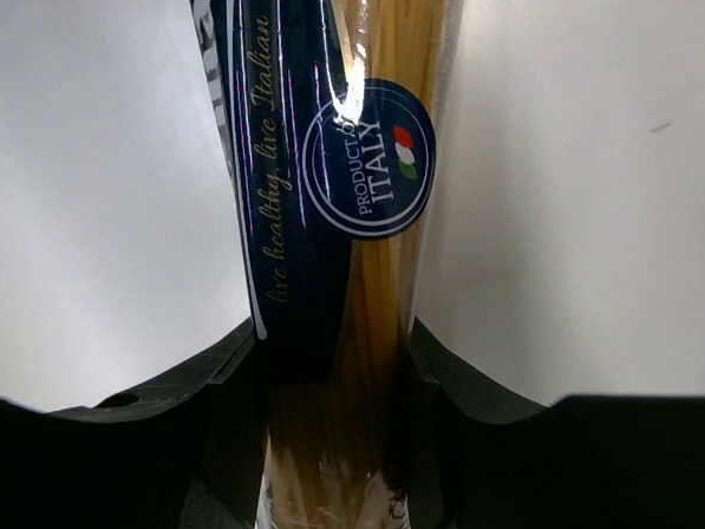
> Give me the range from the camera to the spot at pixel (704, 274). [cm] No need to be exact. Write numbers in words.
Fourteen centimetres
> Give me the range from the camera to the spot at pixel (36, 11). [cm] No need to be exact. Write numbers in words.
Fourteen centimetres
> Give me the range from the camera to the spot at pixel (517, 272). [cm] No need to be exact. Write numbers in words.
Fifteen centimetres
> Give me the range from the camera to the spot at pixel (420, 269). [cm] No need to be exact. Write numbers in words.
Fifteen centimetres
> Give me the range from the camera to the spot at pixel (596, 353). [cm] No need to be exact. Write numbers in words.
Fifteen centimetres
> Give me the range from the camera to the spot at pixel (469, 307). [cm] No need to be exact. Write numbers in words.
Fifteen centimetres
> depth of the spot at pixel (135, 154)
[cm] No need to be exact. Write numbers in words.
Fifteen centimetres
> Not the pixel distance, the real one: how far is the spot at pixel (420, 269) from the spot at pixel (135, 154) (cm)? No need to be exact. Write numbers in words.
Ten centimetres
